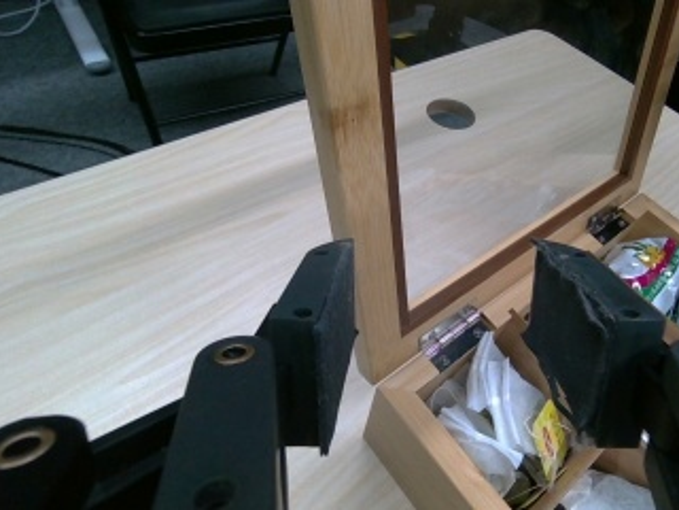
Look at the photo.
### Which side, right or left, should the arm veer to deliberately nudge the hinge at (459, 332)?
right

### Would the hinge be in the half of this photo touching the neighbouring image if the neighbour went on the right?
yes

### A scanner reads this picture one horizontal line at a time, beginning with the top line. Which of the yellow Lipton tag at (548, 436) or the hinge does it reach first?
the hinge

